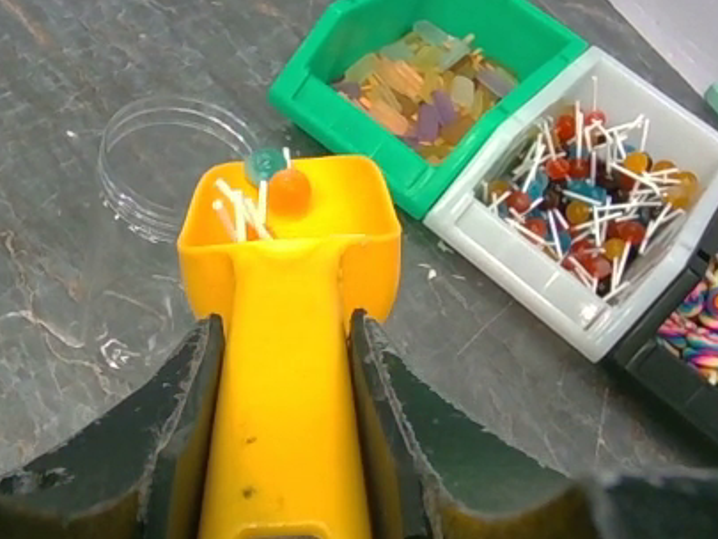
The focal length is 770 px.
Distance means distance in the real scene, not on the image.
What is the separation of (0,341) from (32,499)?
0.300 m

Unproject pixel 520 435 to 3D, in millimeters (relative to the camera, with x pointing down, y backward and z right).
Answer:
(85, -404, 82)

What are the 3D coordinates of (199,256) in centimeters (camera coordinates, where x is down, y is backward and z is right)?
(-0.3, -17.7, -3.8)

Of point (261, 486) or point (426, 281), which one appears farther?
point (426, 281)

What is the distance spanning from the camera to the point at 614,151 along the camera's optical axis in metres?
0.505

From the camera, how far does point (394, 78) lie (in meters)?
0.510

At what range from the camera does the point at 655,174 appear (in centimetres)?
49.8

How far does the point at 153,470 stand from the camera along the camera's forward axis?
0.256 ft

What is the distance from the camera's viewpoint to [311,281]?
15.4cm

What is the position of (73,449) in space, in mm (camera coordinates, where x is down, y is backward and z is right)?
(20, -84, -32)

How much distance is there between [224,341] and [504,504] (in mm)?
77

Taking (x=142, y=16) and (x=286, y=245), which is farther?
(x=142, y=16)

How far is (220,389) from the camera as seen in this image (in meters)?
0.119

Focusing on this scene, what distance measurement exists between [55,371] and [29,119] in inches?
6.35

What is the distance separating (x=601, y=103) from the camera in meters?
0.516

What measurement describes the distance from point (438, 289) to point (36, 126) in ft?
0.807

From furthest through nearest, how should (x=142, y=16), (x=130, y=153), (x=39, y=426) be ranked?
(x=142, y=16)
(x=130, y=153)
(x=39, y=426)

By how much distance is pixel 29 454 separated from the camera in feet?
1.018

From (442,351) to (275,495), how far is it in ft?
1.079

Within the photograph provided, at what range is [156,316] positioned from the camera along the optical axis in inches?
14.59

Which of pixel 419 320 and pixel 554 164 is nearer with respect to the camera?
pixel 419 320

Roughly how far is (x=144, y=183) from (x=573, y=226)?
0.863ft

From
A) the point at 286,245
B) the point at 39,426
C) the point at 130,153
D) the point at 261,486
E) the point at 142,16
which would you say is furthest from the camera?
the point at 142,16
